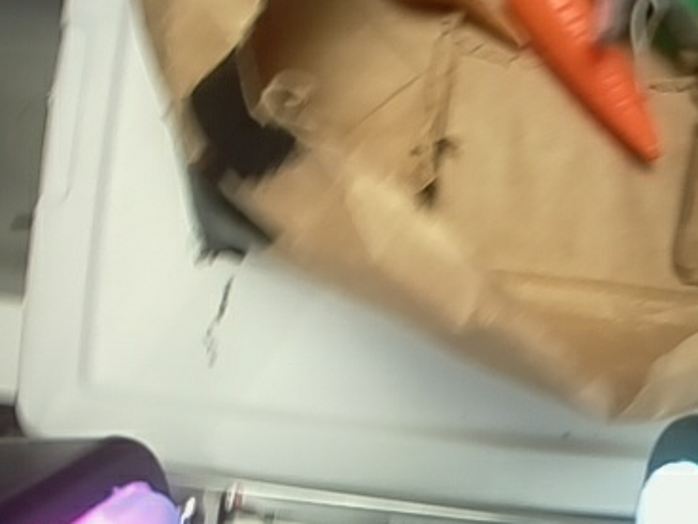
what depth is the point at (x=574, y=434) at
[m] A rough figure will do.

About 0.26 m.

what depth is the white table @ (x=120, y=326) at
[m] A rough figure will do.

About 0.28 m.

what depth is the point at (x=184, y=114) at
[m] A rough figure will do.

About 0.16 m.

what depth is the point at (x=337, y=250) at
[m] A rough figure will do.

About 0.15 m.

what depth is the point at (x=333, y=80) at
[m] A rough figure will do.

About 0.27 m.

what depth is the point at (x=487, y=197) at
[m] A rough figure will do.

About 0.26 m.

